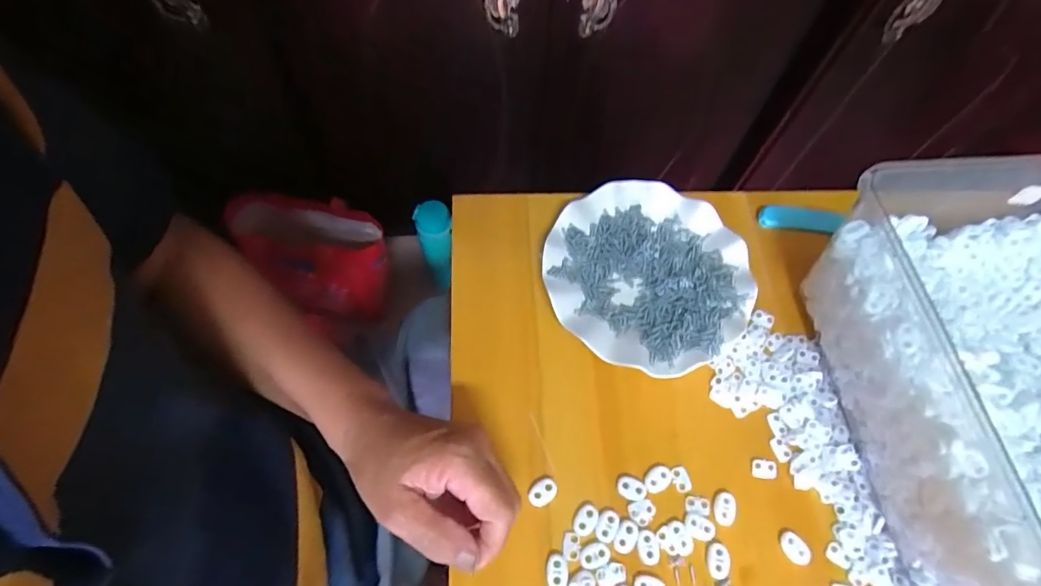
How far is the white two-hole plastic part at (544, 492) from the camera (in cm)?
38.1
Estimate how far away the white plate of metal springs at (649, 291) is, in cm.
45.5
